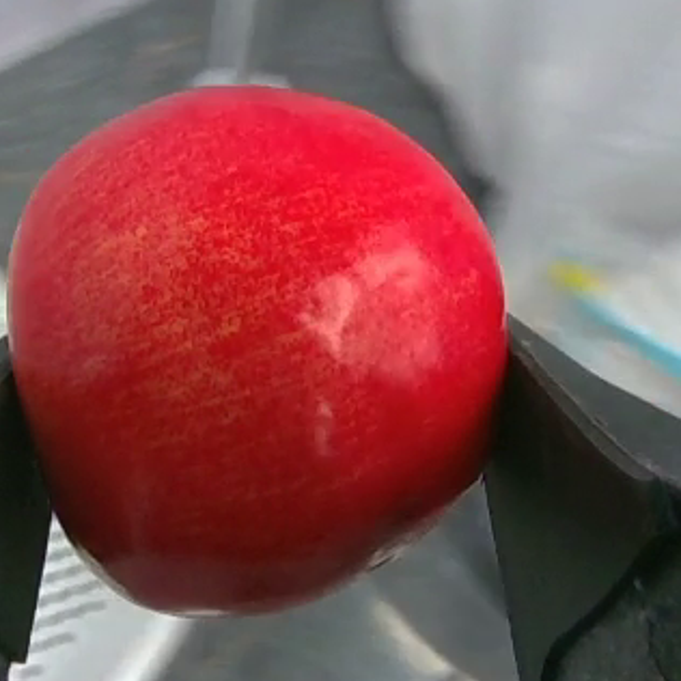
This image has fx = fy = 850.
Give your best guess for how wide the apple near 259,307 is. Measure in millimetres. 66mm or so.
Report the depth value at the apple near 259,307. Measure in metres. 0.10m.
